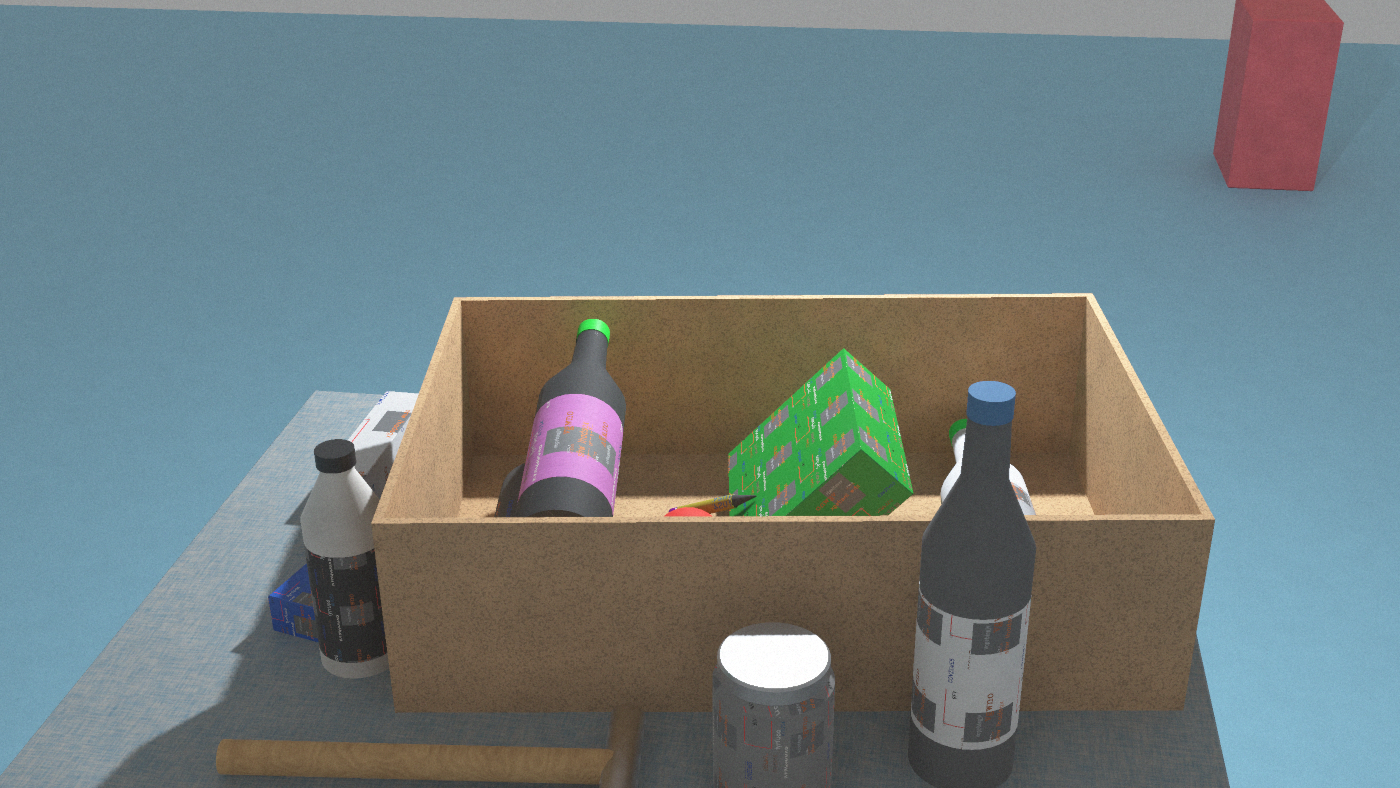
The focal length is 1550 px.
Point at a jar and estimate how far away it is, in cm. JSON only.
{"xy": [773, 709], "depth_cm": 102.7}
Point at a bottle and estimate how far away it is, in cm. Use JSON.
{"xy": [344, 565], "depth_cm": 117.4}
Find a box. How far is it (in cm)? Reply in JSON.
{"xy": [825, 450], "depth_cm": 128.1}
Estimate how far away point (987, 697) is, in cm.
106.0
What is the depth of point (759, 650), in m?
1.06
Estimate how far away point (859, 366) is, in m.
1.39
